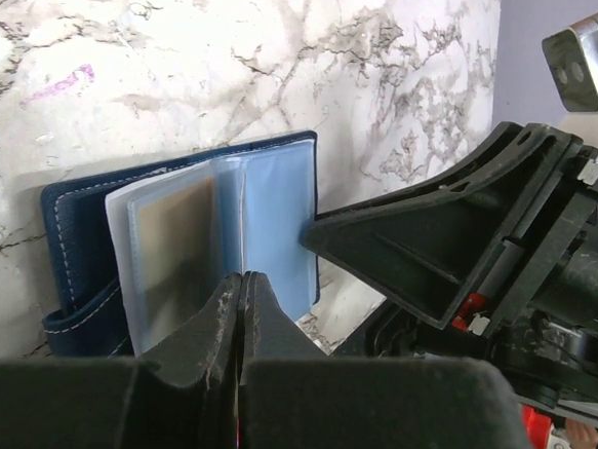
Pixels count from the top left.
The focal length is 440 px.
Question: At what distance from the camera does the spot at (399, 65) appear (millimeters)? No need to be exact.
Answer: 333 millimetres.

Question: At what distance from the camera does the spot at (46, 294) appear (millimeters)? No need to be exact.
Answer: 137 millimetres.

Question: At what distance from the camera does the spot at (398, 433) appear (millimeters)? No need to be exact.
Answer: 31 millimetres.

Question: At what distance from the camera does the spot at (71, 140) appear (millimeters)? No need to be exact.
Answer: 137 millimetres.

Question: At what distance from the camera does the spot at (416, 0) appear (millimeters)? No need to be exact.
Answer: 341 millimetres.

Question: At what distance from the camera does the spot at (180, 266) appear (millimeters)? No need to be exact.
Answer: 170 millimetres.

